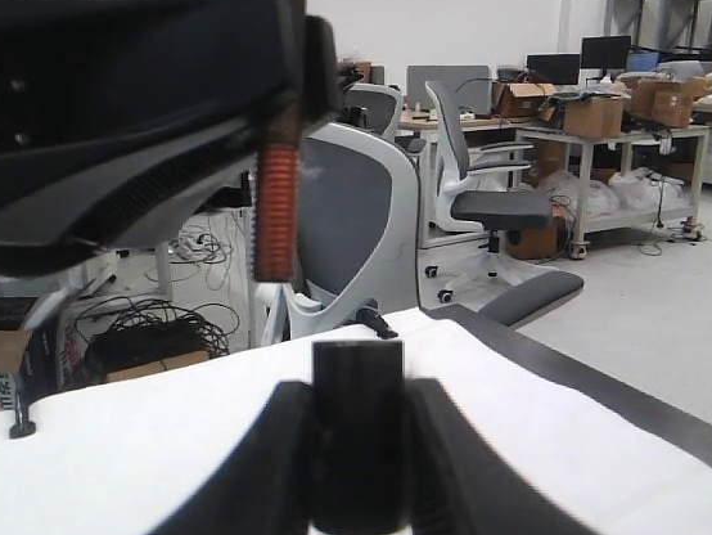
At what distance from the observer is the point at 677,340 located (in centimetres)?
242.8

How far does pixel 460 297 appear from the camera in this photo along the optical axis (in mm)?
2845

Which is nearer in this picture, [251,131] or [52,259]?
[251,131]

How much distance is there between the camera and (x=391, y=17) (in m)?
4.973

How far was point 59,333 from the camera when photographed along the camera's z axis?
1.851m

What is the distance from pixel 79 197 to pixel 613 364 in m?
2.343

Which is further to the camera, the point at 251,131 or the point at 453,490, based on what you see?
the point at 251,131

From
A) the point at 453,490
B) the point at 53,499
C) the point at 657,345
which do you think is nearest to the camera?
the point at 453,490

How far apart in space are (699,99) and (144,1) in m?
5.142

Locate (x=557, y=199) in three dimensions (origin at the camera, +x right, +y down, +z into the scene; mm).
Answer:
(1108, -372, 3474)

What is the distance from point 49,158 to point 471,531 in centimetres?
10.6

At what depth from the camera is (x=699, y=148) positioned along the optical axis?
364.3 cm

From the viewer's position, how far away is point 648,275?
3125 millimetres

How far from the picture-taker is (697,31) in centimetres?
587.1

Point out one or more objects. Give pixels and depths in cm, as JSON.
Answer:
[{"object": "sleeve", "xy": [356, 363], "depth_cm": 10.9}]

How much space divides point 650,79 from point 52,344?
322.9 centimetres

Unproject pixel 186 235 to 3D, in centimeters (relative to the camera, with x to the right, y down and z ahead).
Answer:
(-94.6, -17.7, 352.4)

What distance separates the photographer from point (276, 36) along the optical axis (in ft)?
0.379
